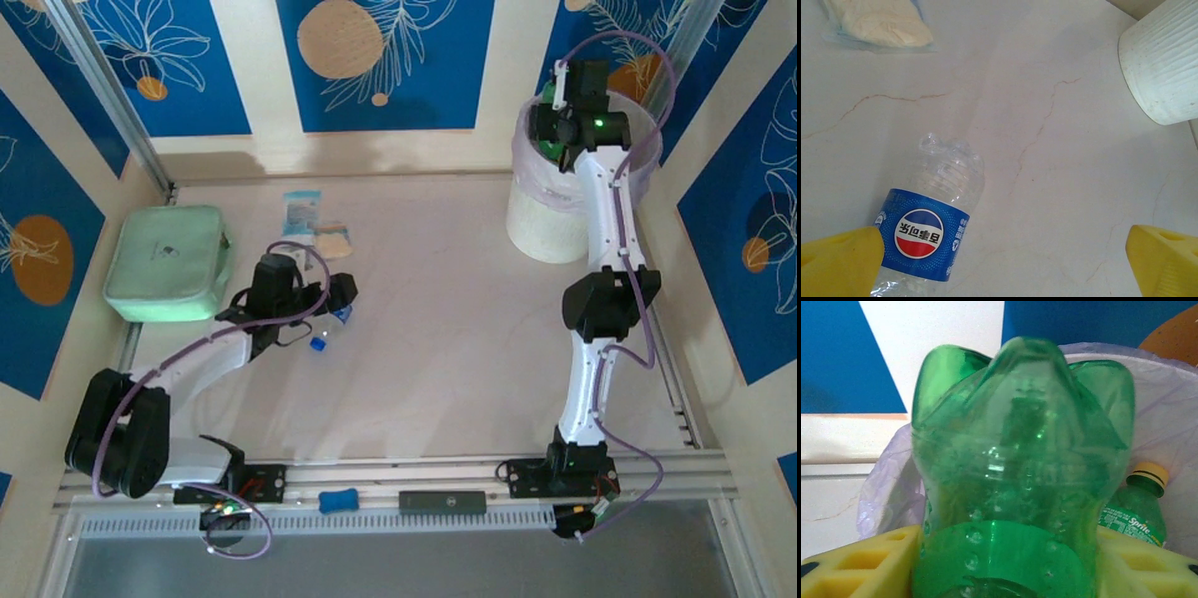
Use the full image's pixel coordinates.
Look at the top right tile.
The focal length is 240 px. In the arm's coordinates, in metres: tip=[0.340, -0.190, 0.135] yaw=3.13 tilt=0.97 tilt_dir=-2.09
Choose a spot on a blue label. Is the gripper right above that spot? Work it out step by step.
Blue label: at (929, 229)
Spot straight below the gripper: (943, 239)
Gap right in the picture: about -0.009 m
Gap up in the picture: about 0.005 m
Picture right, in the arm's axes = (cos(yaw), sin(yaw)) = (cos(3.13), sin(3.13)) = (-1.000, 0.012)
Picture up, in the arm's axes = (-sin(yaw), cos(yaw)) = (-0.012, -1.000)
Move = gap right * picture right + gap up * picture up = -0.009 * (-1.000, 0.012) + 0.005 * (-0.012, -1.000) = (0.009, -0.005) m
Goal = tip + move = (0.340, -0.190) + (0.009, -0.005) = (0.349, -0.195) m
Length of the move = sqrt(0.009^2 + (-0.005)^2) = 0.010 m
Lined up (within 0.02 m)? 0.010 < 0.02, so yes
